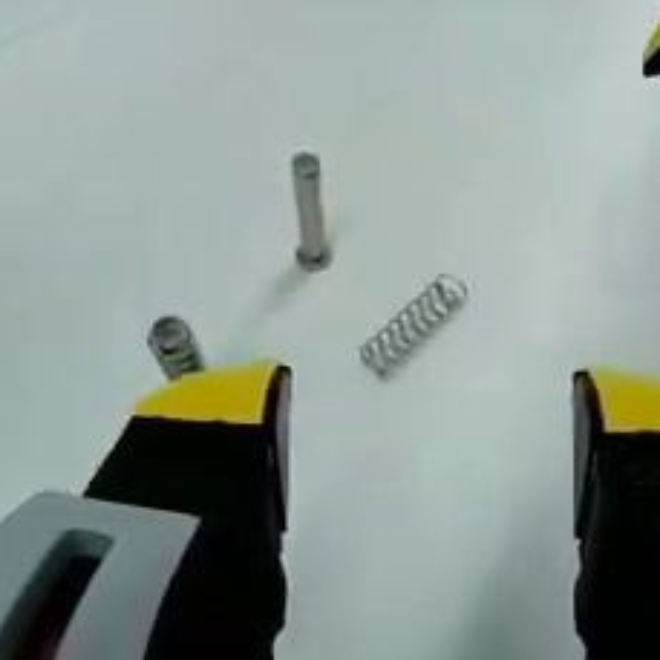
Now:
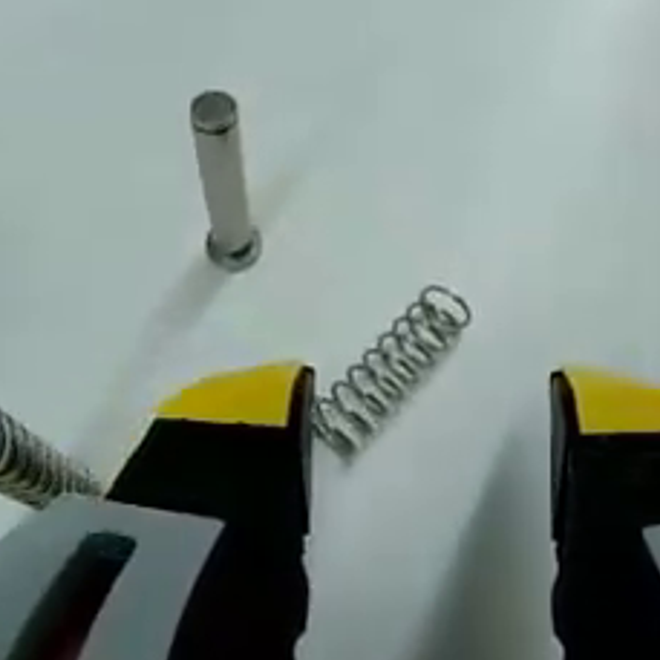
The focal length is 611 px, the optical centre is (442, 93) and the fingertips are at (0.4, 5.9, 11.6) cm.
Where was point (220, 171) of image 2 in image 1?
[308, 203]
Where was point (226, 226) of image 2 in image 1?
[308, 240]
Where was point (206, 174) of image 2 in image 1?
[300, 205]
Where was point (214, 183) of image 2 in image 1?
[305, 211]
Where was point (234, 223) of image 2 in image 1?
[314, 238]
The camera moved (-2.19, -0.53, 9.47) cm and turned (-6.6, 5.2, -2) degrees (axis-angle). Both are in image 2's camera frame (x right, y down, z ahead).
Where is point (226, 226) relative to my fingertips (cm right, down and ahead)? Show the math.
Match in image 1: (308, 240)
Lens distortion: large, but it has little effect on this depth
Without the rotation = (308, 240) rotated by (6.6, -5.2, 2) degrees = (248, 164)
Parallax in y = 164 - 226 = -62 px
Pixels from centre = 164 - 93 = 71 px
Depth = (focal length * move down - pixels from centre * move ahead) / parallax = (611 * (-0.53) - 71 * 9.47) / (-62) = (-323.83 - 672.37) / (-62) = -996.2 / (-62) = 16.1 cm
Right of the camera: about -6.1 cm
Down from the camera: about 3.7 cm
From the fingertips = (right, down, depth) - fingertips = (-6.1, 3.7, 16.1) - (0.4, 5.9, 11.6) = (-6.5, -2.2, 4.5) cm
Between the fingers? no
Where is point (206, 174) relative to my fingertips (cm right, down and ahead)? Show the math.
Match in image 1: (300, 205)
Lens distortion: large, but it has little effect on this depth
Without the rotation = (300, 205) rotated by (6.6, -5.2, 2) degrees = (240, 129)
Parallax in y = 129 - 174 = -45 px
Pixels from centre = 129 - 93 = 36 px
Depth = (focal length * move down - pixels from centre * move ahead) / parallax = (611 * (-0.53) - 36 * 9.47) / (-45) = (-323.83 - 340.92) / (-45) = -664.75 / (-45) = 14.8 cm
Right of the camera: about -6.1 cm
Down from the camera: about 2.1 cm
From the fingertips = (right, down, depth) - fingertips = (-6.1, 2.1, 14.8) - (0.4, 5.9, 11.6) = (-6.5, -3.8, 3.2) cm
Between the fingers? no
